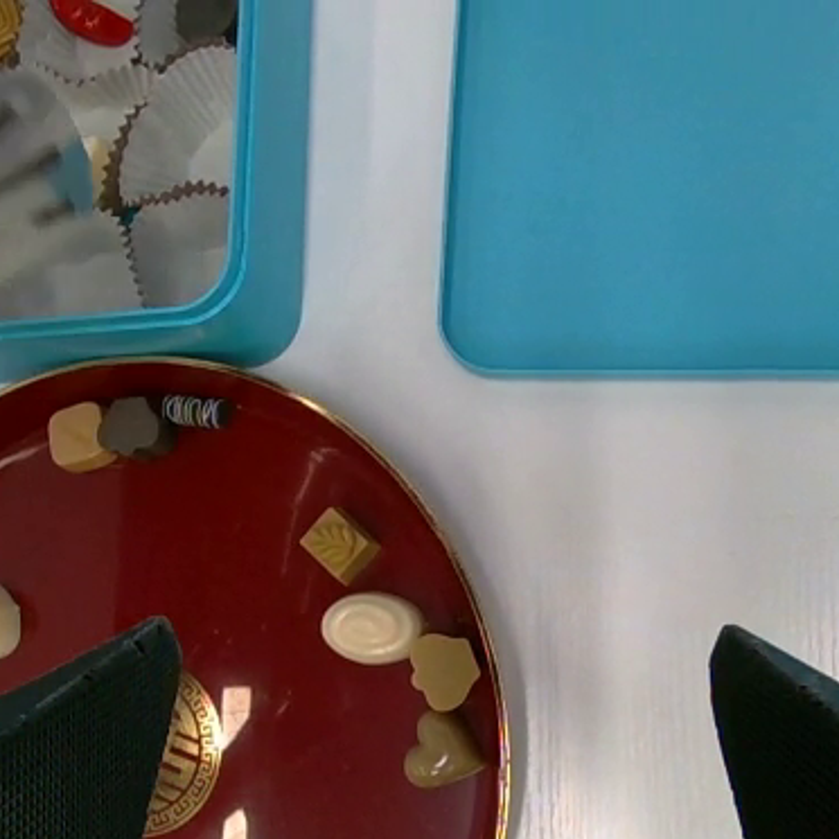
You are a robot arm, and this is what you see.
fingertips to the gold emblem at pixel <190, 756>, forward component along the gripper's pointing direction only (millimeters)? Digits only.
73

sideways move needed to align with the lid (millimeters)?
right by 94

What's the depth of the teal box at pixel <244, 321> in this frame (millimeters)? Digits only.
324

